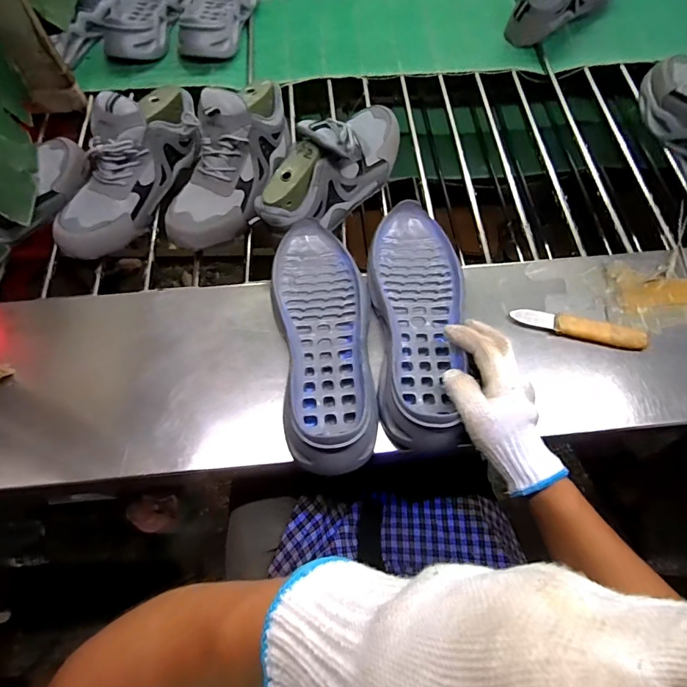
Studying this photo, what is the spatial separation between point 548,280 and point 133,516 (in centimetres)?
92.2

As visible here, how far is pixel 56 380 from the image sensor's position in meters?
0.626

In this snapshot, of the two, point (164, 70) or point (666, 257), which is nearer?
point (666, 257)

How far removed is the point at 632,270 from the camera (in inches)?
22.87

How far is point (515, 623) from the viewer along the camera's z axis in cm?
11.0

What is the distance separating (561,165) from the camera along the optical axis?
0.990 m

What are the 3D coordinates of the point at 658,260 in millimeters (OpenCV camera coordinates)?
(428, -112, 592)

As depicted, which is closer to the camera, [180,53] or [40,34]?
[40,34]

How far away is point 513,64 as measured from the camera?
32.29 inches

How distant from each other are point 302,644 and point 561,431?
1.439 ft

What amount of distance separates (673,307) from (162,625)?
25.33 inches

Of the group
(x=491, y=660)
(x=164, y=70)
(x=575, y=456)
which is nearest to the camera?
(x=491, y=660)

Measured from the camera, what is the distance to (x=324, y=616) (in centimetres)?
15.8

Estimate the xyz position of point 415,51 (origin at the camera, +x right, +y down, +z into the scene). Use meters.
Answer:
(0.140, -0.564, 0.841)

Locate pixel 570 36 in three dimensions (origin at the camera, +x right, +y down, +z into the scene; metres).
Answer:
(0.447, -0.605, 0.857)

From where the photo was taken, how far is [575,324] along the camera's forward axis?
1.744ft

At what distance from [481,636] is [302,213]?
52.2 cm

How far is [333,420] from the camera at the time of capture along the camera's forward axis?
46.7 cm

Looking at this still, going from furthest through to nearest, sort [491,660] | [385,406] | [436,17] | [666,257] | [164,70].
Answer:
[436,17] > [164,70] > [666,257] > [385,406] > [491,660]

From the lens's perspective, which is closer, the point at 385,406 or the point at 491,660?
the point at 491,660

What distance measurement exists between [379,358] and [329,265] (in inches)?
5.58

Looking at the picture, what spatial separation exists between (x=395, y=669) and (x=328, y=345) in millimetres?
409

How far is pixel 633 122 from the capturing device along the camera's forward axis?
0.754 m
